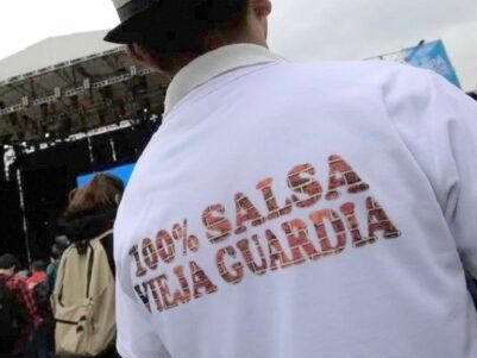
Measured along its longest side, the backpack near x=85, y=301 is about 0.42 m.
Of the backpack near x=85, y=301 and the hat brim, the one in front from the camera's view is the hat brim.
